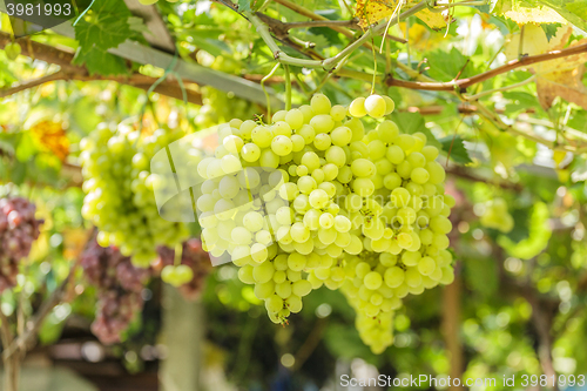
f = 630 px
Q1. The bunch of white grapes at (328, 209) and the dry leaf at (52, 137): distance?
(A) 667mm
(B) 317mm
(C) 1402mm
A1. A

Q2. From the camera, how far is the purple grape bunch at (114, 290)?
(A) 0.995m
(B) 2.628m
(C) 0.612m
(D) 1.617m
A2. A

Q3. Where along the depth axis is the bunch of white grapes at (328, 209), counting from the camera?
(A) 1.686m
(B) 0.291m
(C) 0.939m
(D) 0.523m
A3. D

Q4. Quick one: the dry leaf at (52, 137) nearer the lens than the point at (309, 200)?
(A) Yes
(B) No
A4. B

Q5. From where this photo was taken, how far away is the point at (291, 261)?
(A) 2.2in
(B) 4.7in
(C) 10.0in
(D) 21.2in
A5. D

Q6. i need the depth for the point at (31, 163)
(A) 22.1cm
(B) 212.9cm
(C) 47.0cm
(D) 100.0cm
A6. D

